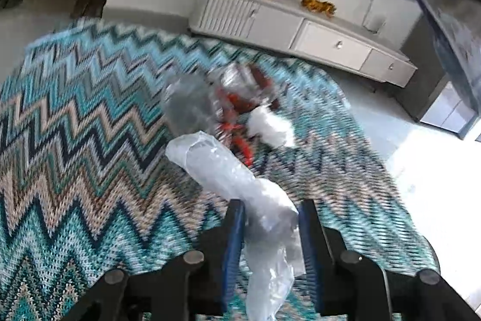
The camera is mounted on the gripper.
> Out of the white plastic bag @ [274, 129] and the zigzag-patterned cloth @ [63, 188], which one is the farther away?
The white plastic bag
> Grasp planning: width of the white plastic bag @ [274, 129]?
4.1 cm
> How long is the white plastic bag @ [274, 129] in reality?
7.0 cm
